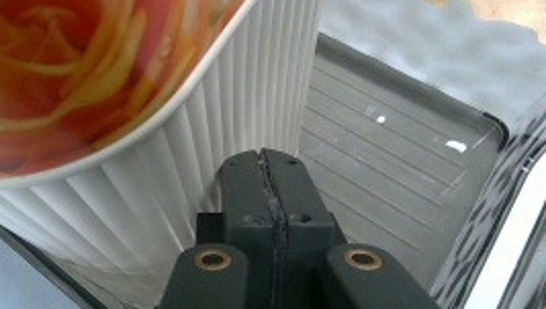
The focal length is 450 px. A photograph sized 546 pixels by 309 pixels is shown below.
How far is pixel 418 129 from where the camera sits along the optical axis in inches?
7.67

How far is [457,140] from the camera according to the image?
19.4 cm

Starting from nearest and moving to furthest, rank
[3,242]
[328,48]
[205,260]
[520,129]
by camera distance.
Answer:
[205,260]
[3,242]
[520,129]
[328,48]

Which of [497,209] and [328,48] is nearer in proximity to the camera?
[497,209]

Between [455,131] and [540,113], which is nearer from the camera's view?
[540,113]

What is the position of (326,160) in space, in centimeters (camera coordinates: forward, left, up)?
(18.6, -2.1, -0.3)

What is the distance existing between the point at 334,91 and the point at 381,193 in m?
0.050

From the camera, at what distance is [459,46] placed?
0.596ft

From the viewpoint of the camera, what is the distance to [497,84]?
186 mm

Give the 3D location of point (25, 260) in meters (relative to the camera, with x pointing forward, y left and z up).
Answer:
(0.160, 0.095, -0.041)

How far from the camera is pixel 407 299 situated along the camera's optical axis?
63 millimetres

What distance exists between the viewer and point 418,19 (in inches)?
7.19

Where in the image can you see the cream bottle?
(123, 193)

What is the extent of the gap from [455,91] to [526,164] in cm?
5.5

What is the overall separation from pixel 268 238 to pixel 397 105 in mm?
137

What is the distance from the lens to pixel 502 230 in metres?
0.145

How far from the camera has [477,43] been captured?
17.7 centimetres

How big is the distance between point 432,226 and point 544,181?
0.168 ft
